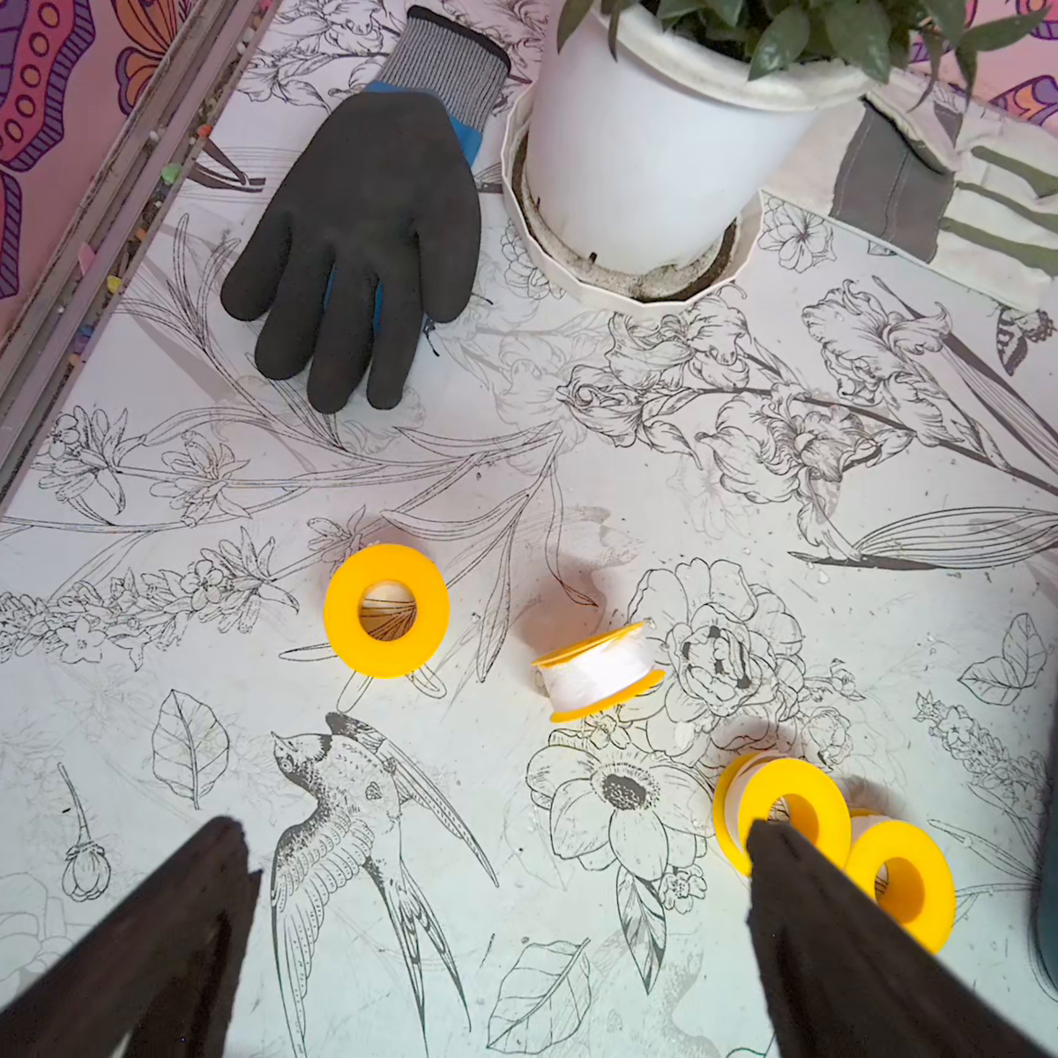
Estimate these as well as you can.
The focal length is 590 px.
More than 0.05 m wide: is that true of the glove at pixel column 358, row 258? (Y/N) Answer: Y
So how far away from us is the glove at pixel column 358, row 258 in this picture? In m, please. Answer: 0.317 m
